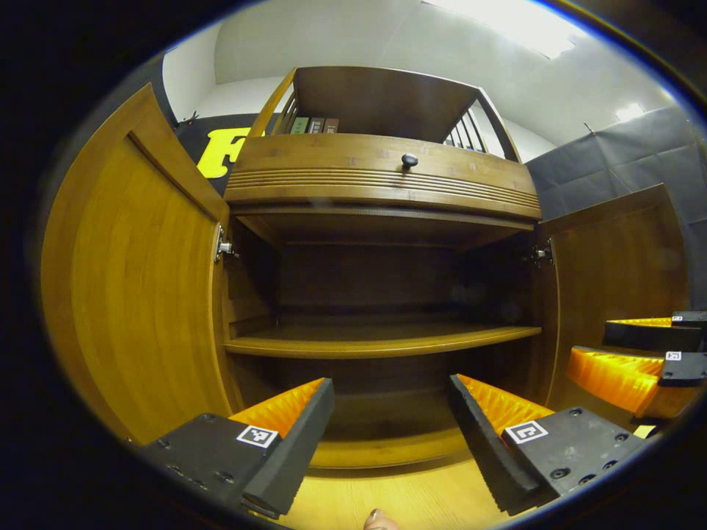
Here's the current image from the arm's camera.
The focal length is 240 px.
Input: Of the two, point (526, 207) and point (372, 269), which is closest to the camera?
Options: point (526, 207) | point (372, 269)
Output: point (526, 207)
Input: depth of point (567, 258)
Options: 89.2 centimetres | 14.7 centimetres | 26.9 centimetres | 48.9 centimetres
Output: 26.9 centimetres
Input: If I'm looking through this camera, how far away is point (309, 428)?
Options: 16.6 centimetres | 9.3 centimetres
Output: 9.3 centimetres
